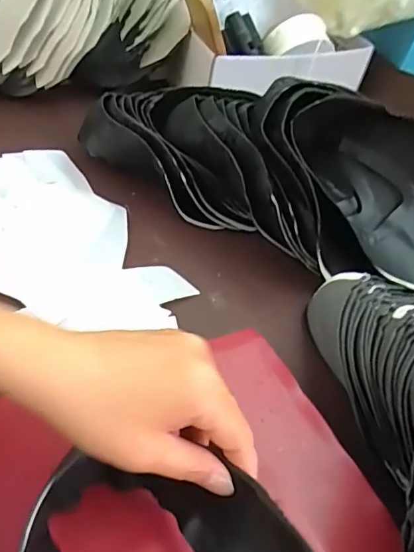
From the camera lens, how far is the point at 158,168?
0.507 metres

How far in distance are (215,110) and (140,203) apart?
0.126 meters

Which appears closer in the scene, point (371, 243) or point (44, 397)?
point (44, 397)

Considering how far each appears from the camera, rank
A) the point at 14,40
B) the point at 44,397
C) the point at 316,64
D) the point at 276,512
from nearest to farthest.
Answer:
the point at 44,397 < the point at 276,512 < the point at 14,40 < the point at 316,64

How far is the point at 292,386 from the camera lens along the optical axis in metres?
0.363

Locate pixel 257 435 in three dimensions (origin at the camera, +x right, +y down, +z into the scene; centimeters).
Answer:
(3.3, 11.4, 33.3)

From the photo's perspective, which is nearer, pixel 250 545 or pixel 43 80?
pixel 250 545

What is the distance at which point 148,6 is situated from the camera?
684 mm

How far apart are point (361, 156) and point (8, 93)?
0.457 metres

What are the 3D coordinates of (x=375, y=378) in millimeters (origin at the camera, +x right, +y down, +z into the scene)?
(119, 78, 359)

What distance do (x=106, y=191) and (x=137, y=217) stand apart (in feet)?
0.222

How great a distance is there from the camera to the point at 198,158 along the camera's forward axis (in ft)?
1.700

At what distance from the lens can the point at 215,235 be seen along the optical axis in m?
0.536

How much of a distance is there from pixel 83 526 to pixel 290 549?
0.377ft

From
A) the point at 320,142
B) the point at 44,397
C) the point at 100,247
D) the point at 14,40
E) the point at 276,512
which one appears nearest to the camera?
the point at 44,397

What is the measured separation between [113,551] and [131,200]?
0.392 meters

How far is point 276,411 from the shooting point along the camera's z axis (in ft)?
1.140

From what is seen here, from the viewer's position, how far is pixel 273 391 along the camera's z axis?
0.359 meters

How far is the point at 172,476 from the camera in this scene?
22.7cm

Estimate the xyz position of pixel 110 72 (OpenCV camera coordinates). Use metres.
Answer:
(-0.140, -0.275, 0.693)

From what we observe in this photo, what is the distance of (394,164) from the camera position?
1.715ft

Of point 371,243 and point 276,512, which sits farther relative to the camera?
point 371,243

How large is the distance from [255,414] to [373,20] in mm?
591
